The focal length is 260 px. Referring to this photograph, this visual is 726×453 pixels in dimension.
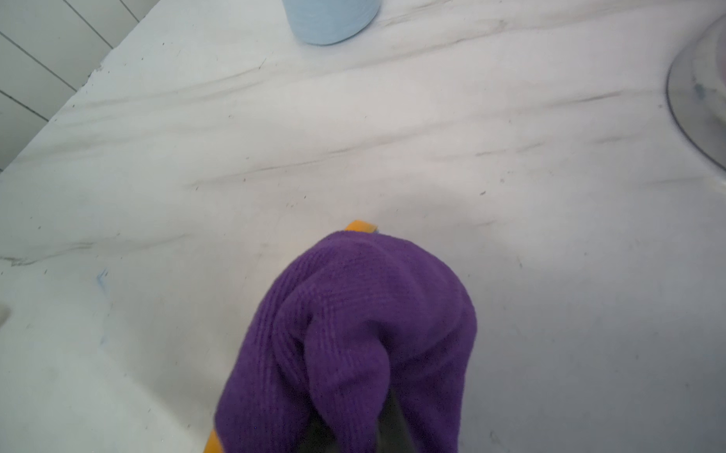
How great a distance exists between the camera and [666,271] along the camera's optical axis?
0.15 metres

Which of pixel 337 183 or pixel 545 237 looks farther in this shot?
pixel 337 183

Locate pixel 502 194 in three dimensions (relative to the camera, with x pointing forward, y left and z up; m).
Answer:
(0.183, -0.096, 0.020)

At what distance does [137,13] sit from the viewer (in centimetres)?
39.1

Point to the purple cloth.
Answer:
(356, 316)

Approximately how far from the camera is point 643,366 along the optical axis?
0.450 feet

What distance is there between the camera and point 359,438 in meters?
0.06

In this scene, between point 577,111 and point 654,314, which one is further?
point 577,111

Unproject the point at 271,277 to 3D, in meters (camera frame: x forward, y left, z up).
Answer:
(0.189, 0.067, -0.034)

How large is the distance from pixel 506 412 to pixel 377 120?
0.21 metres

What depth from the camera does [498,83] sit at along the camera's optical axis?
21.7 cm

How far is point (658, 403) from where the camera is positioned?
131 mm

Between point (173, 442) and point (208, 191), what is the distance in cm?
17.0

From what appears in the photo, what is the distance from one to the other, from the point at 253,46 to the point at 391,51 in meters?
0.16

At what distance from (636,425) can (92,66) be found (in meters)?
0.64

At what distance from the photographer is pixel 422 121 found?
8.52 inches

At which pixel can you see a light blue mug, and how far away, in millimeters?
(329, 16), 257 millimeters

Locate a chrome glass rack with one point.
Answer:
(705,113)

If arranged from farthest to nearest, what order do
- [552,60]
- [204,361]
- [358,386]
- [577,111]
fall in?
[552,60], [577,111], [204,361], [358,386]

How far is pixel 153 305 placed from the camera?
0.20 m
